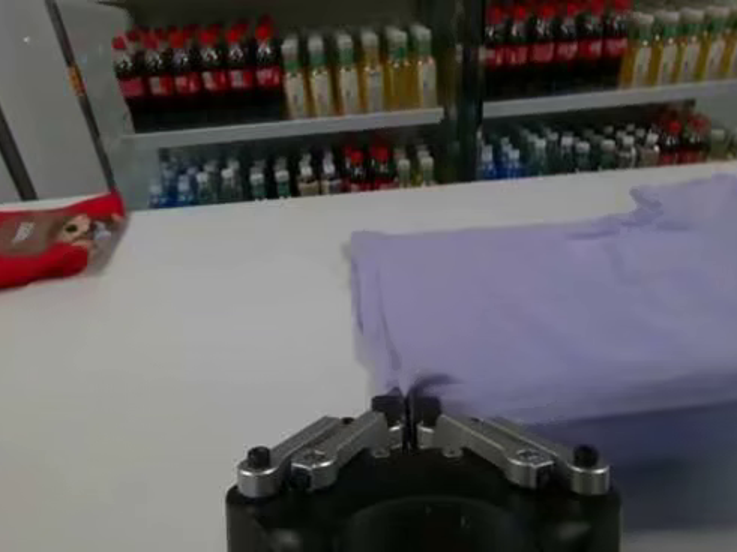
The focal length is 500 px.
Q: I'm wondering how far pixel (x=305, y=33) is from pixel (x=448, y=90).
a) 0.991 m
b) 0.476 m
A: b
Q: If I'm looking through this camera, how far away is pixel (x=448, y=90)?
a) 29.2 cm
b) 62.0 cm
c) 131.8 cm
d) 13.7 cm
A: c
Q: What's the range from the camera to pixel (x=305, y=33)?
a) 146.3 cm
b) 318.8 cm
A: a
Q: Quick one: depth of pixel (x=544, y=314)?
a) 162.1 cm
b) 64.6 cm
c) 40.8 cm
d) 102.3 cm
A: c
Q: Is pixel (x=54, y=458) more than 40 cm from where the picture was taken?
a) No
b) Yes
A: a
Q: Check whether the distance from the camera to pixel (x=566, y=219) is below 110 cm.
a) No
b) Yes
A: b
